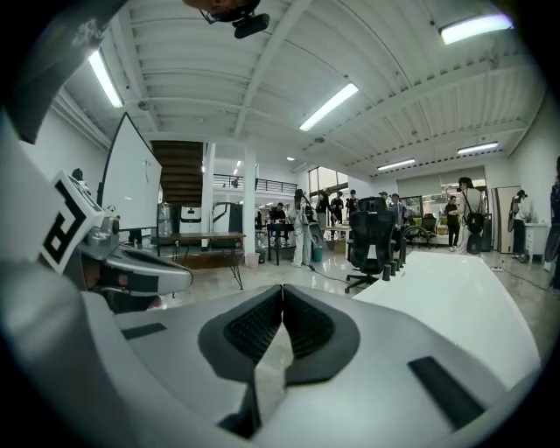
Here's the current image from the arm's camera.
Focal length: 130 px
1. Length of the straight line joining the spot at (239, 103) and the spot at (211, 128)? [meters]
Close to 0.921 m.
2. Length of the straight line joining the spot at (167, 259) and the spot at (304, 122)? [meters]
Close to 3.454 m.
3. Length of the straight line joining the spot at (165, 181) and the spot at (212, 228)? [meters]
Close to 2.179 m.
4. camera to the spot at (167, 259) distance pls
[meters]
The spot at (167, 259) sits about 1.939 m away.
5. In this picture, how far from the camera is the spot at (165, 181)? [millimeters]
The depth is 3102 mm.
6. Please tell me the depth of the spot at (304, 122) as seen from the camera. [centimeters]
Somewhere near 198.2 cm.
